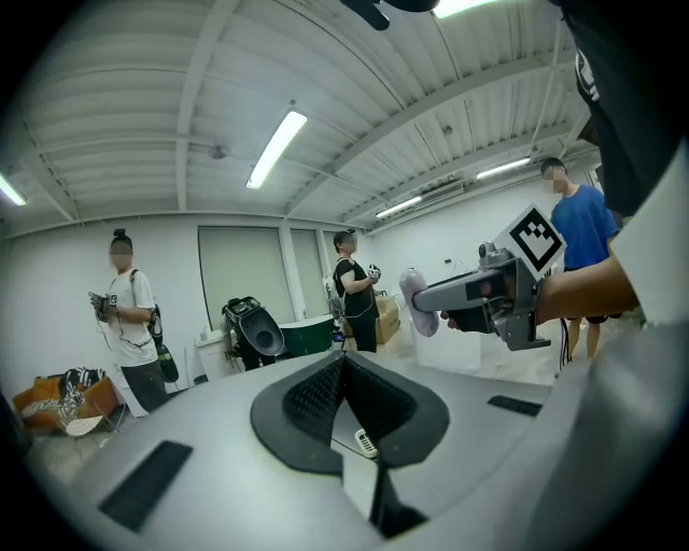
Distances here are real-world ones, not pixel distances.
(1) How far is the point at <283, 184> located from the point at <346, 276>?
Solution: About 2023 mm
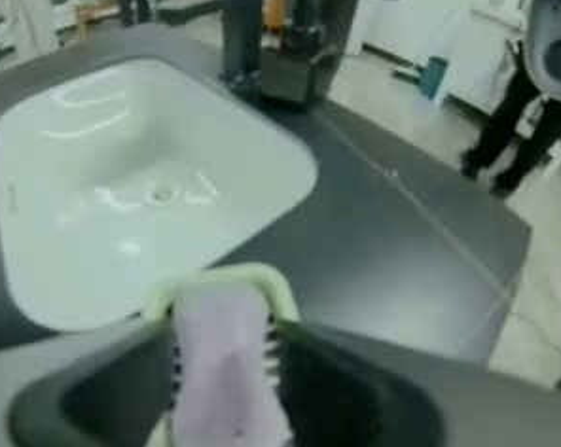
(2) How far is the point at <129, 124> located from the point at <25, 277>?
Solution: About 347 mm
